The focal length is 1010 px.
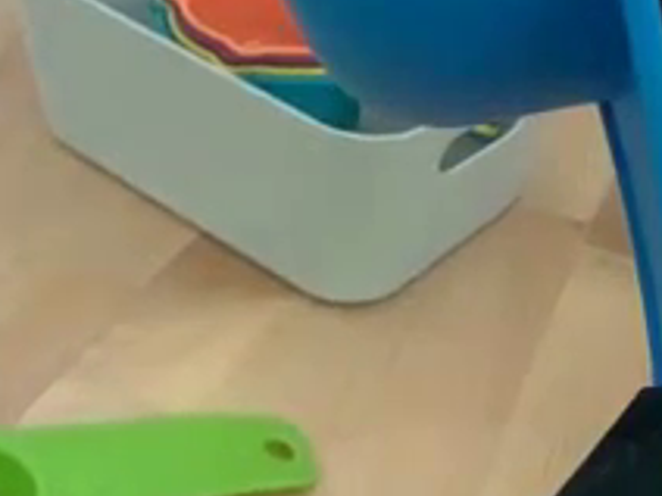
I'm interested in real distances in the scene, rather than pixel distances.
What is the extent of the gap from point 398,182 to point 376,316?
0.202ft

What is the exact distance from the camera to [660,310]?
0.10 meters

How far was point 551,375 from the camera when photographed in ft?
1.21

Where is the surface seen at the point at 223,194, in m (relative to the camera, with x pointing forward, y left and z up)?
(0.393, 0.037, 0.020)

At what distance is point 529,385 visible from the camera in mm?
364

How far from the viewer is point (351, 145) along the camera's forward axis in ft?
1.10

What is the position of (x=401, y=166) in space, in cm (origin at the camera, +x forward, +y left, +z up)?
(34.4, -2.4, 2.7)

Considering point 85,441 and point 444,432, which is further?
point 444,432

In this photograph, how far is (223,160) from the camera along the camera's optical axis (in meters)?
0.38

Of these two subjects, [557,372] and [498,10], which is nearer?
[498,10]

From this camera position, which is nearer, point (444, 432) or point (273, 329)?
point (444, 432)

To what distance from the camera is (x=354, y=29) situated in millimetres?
102

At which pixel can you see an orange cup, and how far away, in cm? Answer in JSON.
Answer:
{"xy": [238, 14], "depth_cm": 43.7}

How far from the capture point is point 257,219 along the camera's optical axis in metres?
0.39

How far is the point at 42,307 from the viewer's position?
38.4cm

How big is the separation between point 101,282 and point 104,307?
14 mm

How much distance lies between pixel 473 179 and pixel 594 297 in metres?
0.07

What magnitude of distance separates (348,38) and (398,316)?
0.947 feet
